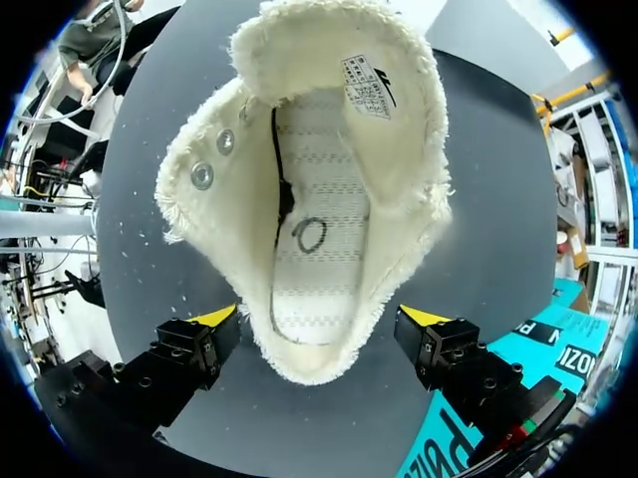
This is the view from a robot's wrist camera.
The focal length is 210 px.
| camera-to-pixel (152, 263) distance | 149 mm. |
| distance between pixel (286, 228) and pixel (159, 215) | 122 mm. |
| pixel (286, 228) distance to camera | 143 mm. |
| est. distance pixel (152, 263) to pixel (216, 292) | 75 mm. |
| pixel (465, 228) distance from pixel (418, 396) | 191 mm. |
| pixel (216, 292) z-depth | 153 mm. |
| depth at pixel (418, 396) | 168 mm. |
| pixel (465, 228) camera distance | 165 mm. |
